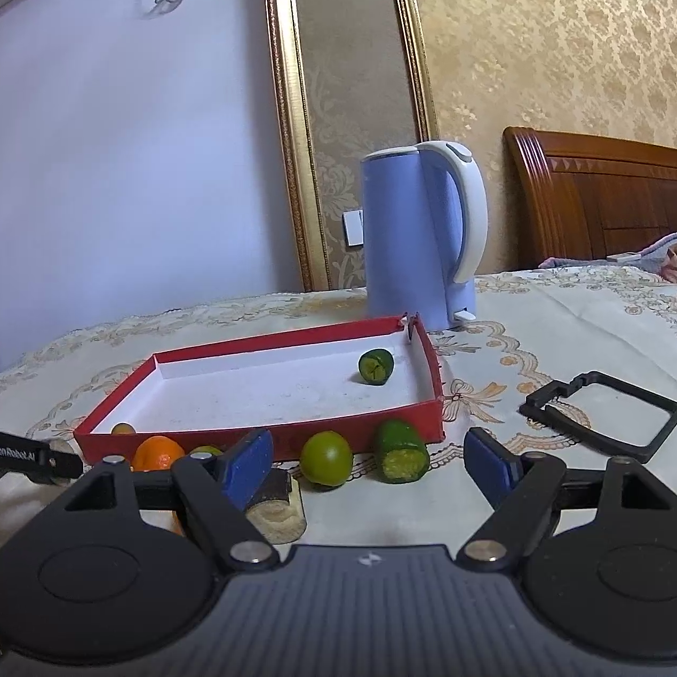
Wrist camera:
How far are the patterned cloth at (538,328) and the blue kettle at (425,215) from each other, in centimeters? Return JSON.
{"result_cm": 19.2}
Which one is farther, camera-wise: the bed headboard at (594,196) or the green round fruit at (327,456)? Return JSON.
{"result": "bed headboard"}
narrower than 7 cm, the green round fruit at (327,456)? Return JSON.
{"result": true}
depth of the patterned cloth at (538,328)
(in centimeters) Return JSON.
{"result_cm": 45.2}
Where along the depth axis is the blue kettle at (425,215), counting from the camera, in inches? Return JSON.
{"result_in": 17.9}
